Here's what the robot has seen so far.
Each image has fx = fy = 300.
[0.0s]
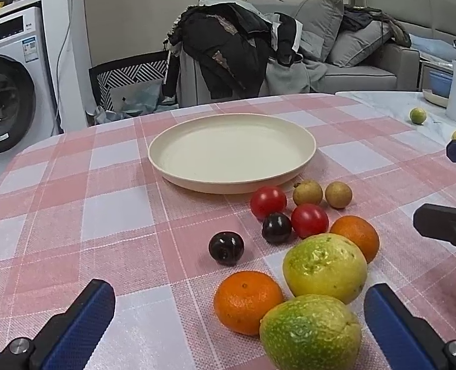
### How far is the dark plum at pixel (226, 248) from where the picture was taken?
0.208 m

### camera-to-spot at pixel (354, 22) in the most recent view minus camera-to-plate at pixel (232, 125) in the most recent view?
0.984 m

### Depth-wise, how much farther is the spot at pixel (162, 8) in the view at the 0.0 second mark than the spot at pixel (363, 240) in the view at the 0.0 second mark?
1.368 m

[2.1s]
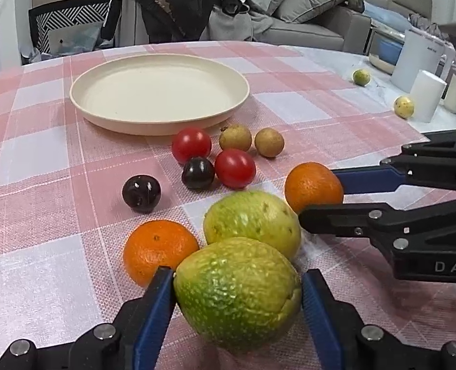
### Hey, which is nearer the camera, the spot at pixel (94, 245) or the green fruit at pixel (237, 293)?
the green fruit at pixel (237, 293)

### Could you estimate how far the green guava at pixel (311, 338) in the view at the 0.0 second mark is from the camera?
0.118 m

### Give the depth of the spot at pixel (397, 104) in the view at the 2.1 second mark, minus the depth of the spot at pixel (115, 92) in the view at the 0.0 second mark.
-1.089 m

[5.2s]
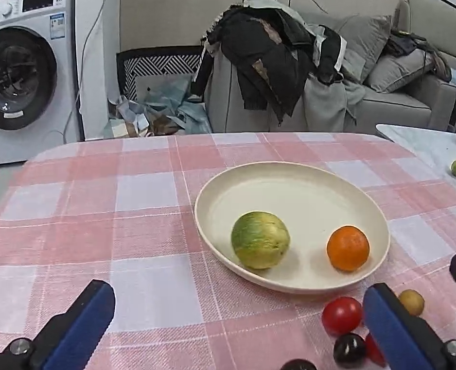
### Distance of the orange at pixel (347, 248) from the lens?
0.233 m

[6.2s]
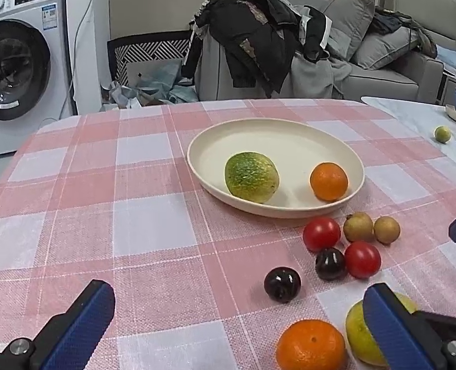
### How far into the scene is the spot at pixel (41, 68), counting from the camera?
1.012 m

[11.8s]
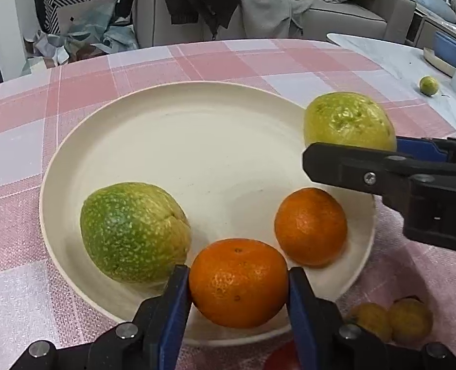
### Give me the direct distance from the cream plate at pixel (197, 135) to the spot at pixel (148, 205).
0.104 m

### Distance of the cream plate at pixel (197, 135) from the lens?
0.215 m

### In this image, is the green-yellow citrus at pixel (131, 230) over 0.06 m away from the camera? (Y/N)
Y

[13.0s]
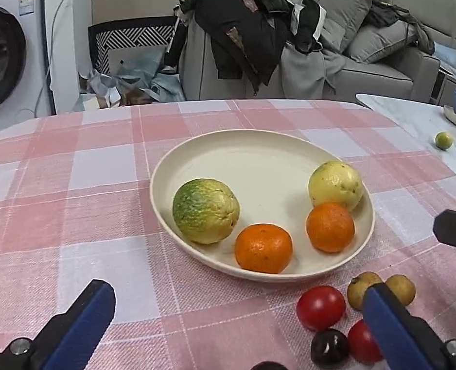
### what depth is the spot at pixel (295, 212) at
0.258 m

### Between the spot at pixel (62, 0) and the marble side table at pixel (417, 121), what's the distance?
1.336 m

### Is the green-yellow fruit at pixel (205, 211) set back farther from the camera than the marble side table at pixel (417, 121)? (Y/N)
N

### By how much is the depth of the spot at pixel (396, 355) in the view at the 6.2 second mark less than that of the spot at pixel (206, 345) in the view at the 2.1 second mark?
0.061 m

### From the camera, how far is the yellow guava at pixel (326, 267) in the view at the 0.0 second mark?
0.157 m

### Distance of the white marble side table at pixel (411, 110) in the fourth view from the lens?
0.882 m

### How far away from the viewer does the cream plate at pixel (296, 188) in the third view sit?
0.348 m

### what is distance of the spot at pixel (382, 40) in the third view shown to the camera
1.283 m

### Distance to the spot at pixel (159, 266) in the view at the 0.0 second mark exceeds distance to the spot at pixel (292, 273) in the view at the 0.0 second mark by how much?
0.050 m

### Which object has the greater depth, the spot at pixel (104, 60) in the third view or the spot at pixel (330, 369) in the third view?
the spot at pixel (104, 60) in the third view

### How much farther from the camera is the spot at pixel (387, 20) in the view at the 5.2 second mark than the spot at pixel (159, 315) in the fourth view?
1.014 m

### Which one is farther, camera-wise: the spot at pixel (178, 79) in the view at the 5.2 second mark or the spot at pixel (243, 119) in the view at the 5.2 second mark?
the spot at pixel (178, 79) in the view at the 5.2 second mark

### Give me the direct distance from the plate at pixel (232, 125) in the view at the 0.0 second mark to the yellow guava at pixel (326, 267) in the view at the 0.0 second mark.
0.299 m

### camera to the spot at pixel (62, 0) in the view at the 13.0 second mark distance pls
0.872 m

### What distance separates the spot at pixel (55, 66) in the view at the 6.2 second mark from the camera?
1.060 m

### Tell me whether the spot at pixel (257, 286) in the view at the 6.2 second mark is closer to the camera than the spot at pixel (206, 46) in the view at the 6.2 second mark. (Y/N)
Y

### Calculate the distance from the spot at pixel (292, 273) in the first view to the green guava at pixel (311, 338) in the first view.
0.052 m

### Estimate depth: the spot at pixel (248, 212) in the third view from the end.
0.278 m

